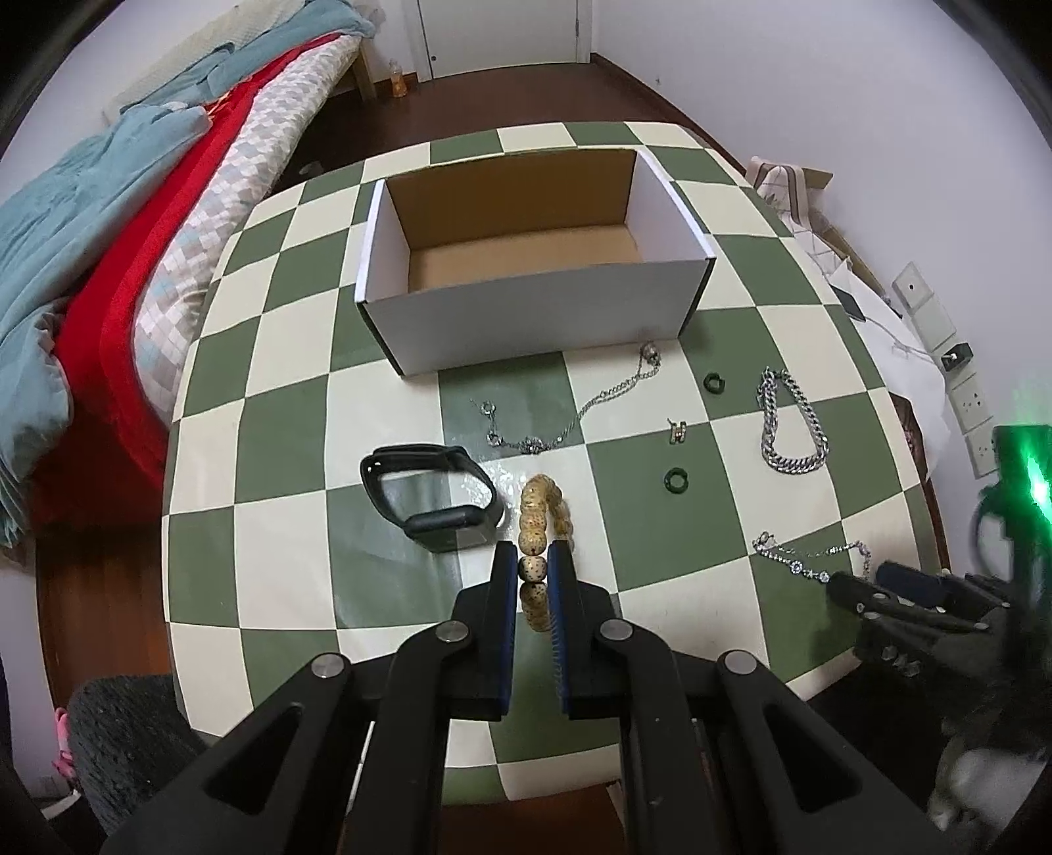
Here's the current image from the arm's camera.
**how far is the box at (505, 256) from the black wristband at (432, 529) in real life
No need to be exact.**
around 8 in

**i need the depth for the black wristband at (432, 529)
No need to be exact.**
around 7 in

**Quick one: depth of the box at (505, 256)? No need to be exact.**
around 11 in

